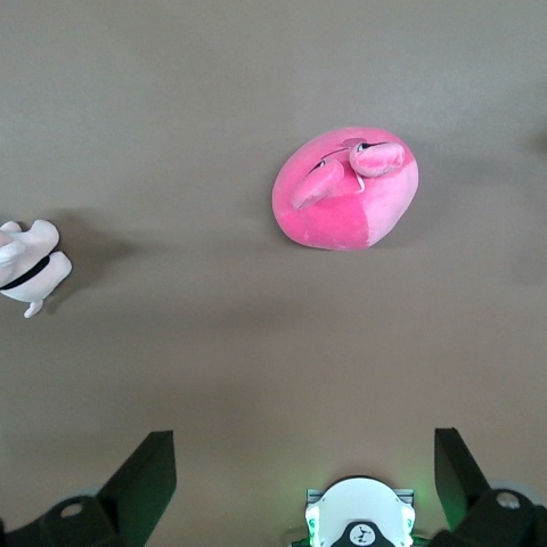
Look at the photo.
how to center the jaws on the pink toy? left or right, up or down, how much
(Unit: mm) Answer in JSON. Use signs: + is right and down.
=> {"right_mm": 30, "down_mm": -111}
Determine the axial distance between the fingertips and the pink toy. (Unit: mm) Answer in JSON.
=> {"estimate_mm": 340}
